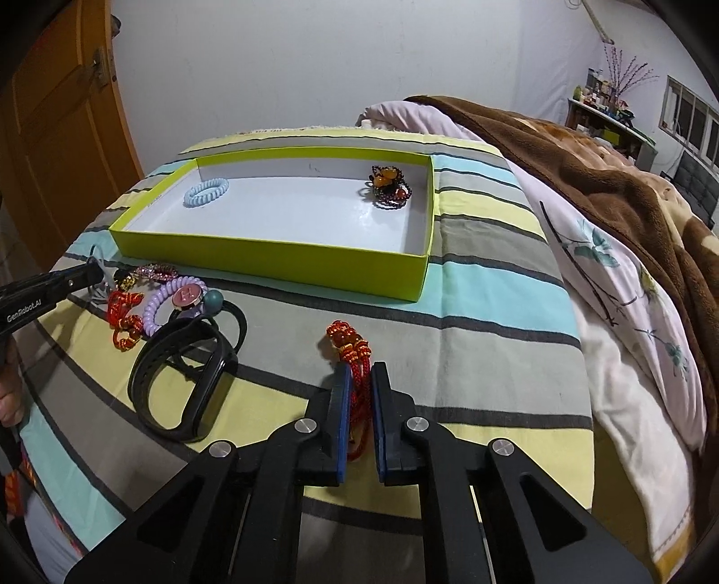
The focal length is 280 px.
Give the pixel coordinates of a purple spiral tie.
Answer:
(169,299)

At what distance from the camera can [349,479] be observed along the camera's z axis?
97mm

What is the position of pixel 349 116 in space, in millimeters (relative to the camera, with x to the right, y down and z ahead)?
(-38, -921, 1153)

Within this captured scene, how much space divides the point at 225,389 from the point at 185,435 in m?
0.03

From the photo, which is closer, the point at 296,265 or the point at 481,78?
the point at 296,265

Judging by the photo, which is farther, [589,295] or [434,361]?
[589,295]

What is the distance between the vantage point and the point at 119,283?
16.6 centimetres

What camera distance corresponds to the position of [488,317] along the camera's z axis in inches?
5.74

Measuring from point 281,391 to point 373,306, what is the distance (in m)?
0.07

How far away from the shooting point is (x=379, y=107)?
590 mm

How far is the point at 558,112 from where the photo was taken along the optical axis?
51.57 inches

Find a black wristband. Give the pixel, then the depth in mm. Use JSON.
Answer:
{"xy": [184, 382], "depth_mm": 124}

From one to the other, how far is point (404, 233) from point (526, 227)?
115 millimetres

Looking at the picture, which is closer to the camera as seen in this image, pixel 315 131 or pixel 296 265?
pixel 296 265

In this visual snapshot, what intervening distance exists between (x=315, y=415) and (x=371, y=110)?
76.3 cm

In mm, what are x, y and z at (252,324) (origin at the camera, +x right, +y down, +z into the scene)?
(-60, 13, 149)

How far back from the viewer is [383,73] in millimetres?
1005

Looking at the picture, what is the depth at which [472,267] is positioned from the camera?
17.0cm

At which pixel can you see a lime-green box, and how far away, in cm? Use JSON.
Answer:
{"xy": [270, 258], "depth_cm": 15.6}

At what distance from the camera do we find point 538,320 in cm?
14.3

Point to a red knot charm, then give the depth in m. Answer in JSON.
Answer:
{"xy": [124, 321], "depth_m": 0.141}

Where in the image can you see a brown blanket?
(607,180)

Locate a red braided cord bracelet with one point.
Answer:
[348,344]
